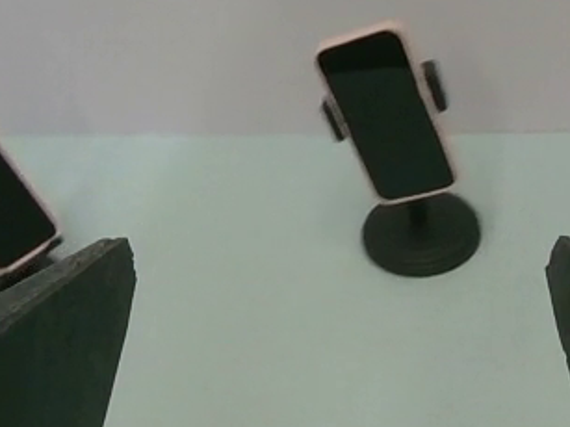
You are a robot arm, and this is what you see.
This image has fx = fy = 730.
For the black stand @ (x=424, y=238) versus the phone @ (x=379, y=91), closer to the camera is the phone.
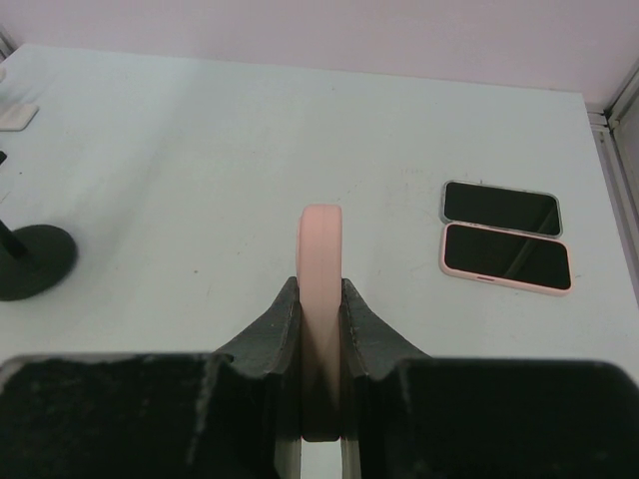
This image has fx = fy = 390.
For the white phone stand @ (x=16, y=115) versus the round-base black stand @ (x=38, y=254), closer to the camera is the round-base black stand.
